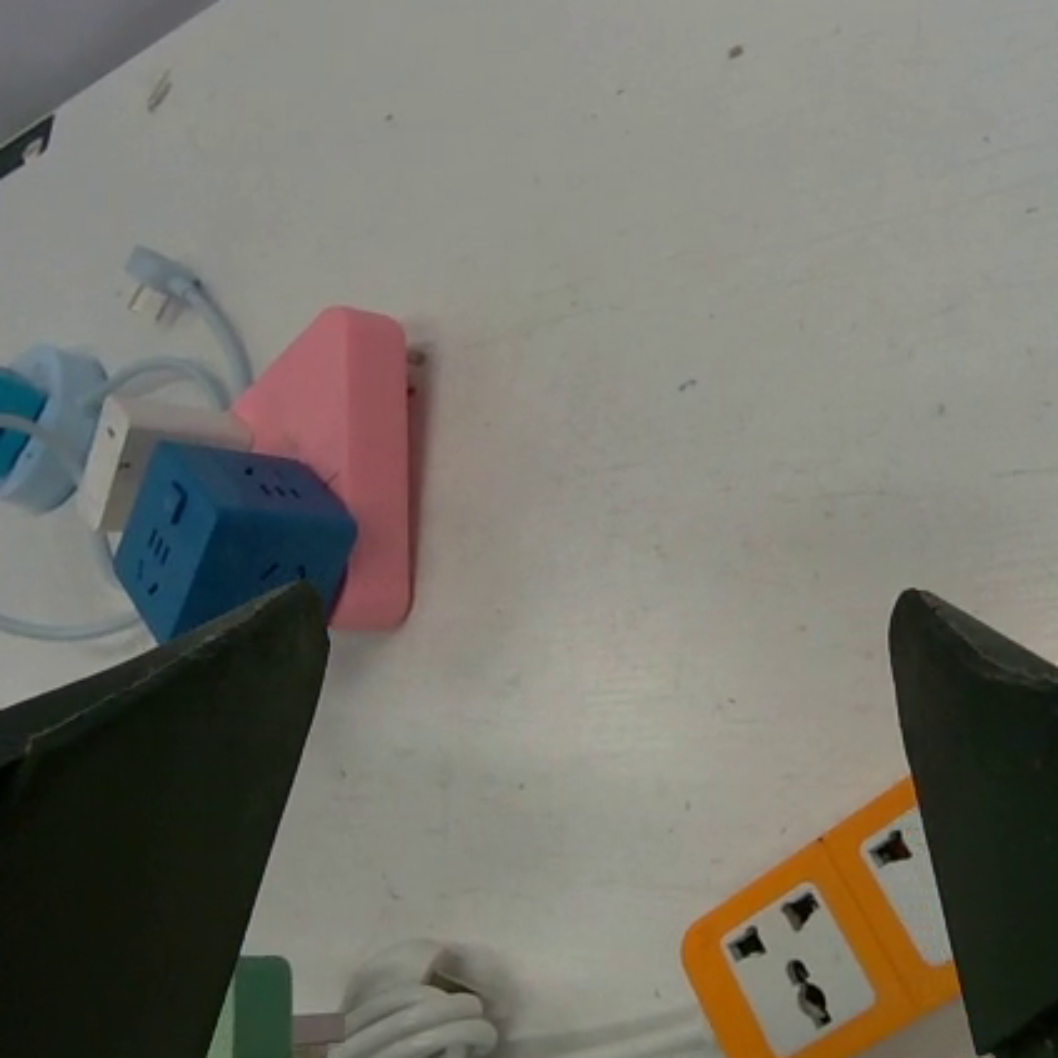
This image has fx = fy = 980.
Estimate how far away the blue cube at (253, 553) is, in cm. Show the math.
True span ≈ 8.3 cm
Edges: (123, 536), (344, 565)
Span in the image = √((344 - 123)² + (565 - 536)²) = 223 px
Depth = focal length · true span / span in the image = 980 · 8.3 / 223 = 36.5 cm
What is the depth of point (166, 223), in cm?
61.7
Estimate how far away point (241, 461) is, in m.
0.379
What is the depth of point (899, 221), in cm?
33.2
